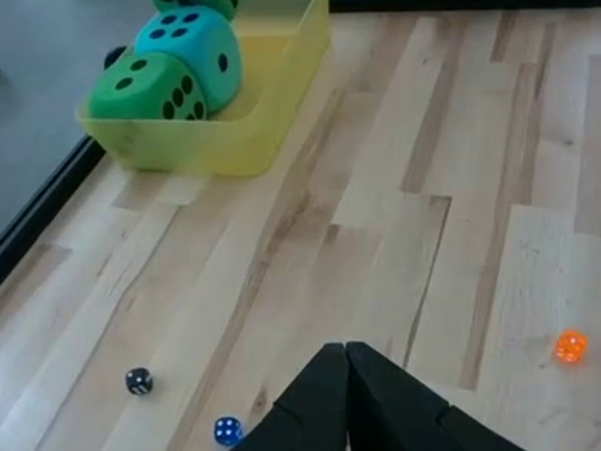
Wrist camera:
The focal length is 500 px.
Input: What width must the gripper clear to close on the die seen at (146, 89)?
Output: Probably around 0.093 m.
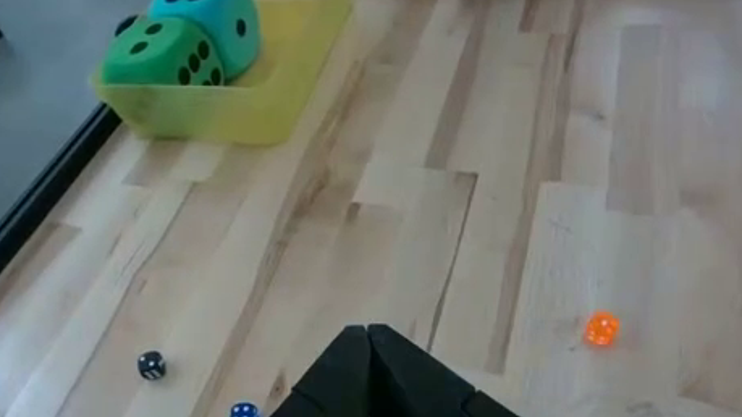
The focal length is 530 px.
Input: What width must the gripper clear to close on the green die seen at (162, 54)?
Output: Probably around 0.092 m.
